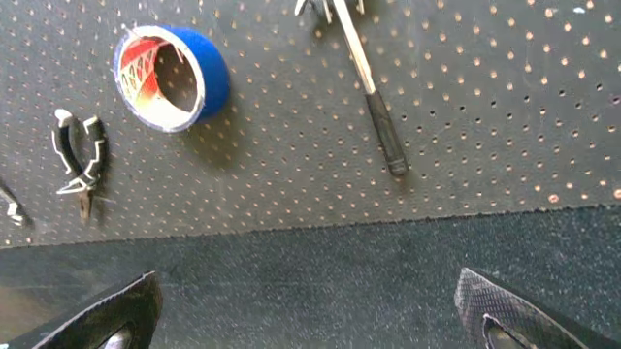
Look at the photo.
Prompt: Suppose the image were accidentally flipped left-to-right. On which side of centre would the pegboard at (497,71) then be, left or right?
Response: left

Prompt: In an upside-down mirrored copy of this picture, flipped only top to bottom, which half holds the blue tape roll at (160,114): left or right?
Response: left

